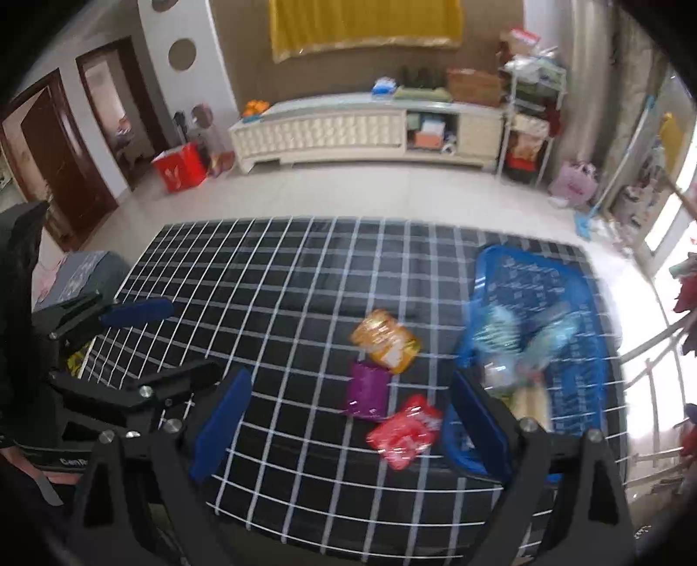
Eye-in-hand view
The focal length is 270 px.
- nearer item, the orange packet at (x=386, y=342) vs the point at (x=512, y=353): The point at (x=512, y=353)
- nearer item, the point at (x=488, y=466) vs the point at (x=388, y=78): The point at (x=488, y=466)
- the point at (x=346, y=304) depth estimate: 0.426 meters
